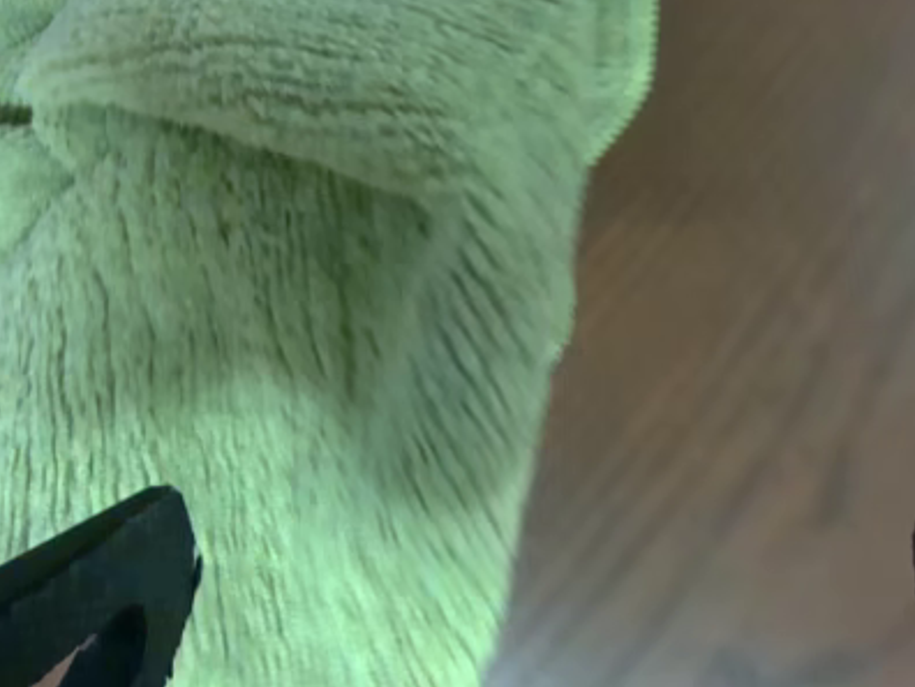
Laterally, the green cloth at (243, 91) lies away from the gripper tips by 2.0 inches left.
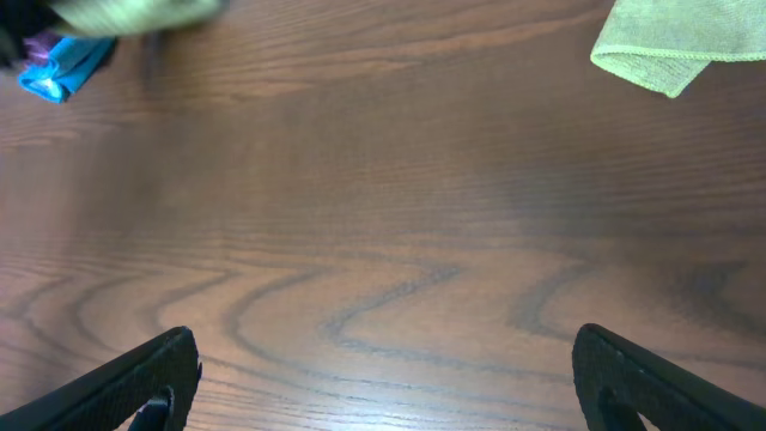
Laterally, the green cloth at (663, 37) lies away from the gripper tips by 7.6 inches right.
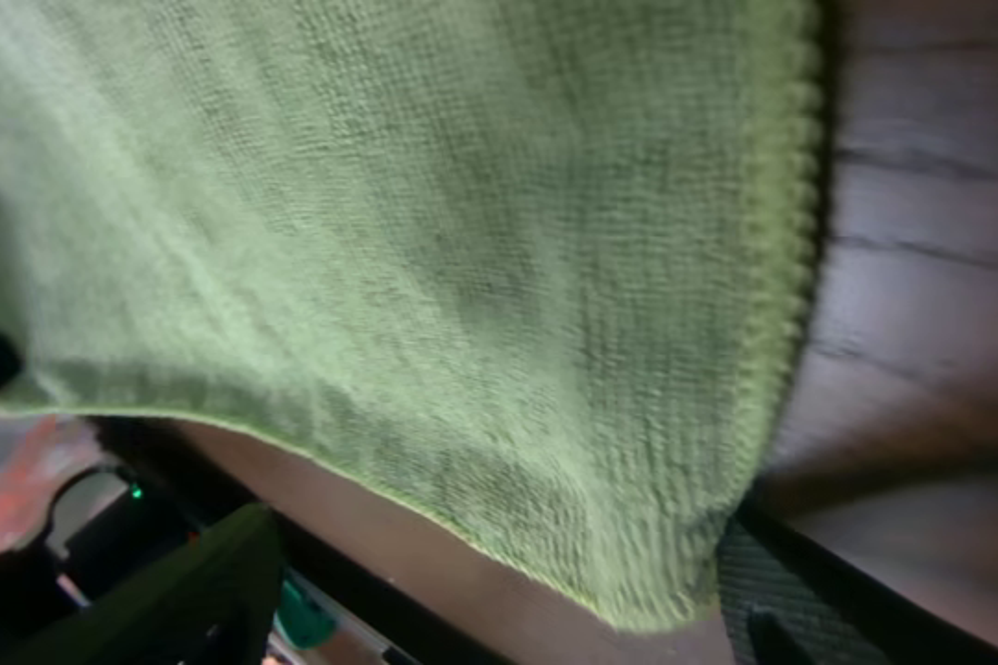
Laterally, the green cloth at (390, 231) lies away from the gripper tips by 0.6 inches left.
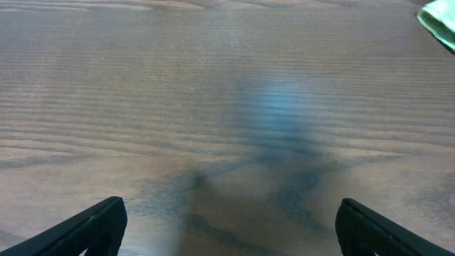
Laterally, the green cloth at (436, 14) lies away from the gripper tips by 8.6 inches right.
